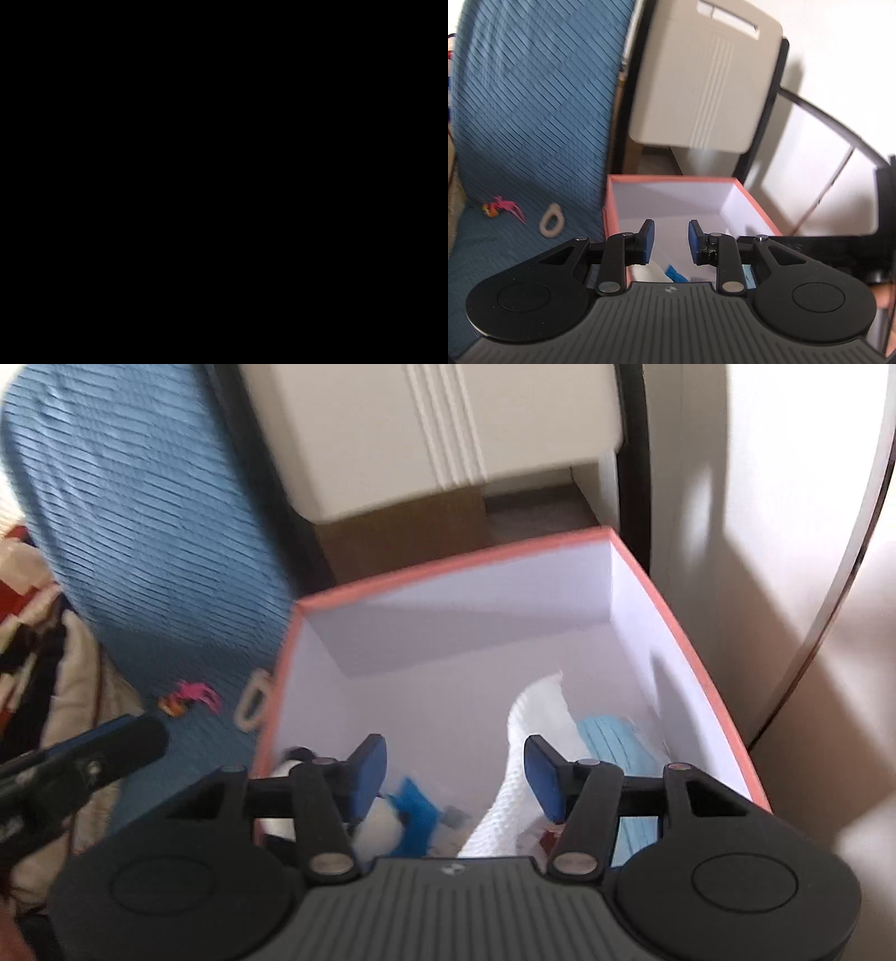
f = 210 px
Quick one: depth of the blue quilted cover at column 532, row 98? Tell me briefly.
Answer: Close to 11.1 inches.
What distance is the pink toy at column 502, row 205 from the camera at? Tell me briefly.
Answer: The depth is 13.6 inches.
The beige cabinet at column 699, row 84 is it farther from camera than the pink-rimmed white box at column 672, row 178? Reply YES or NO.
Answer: NO.
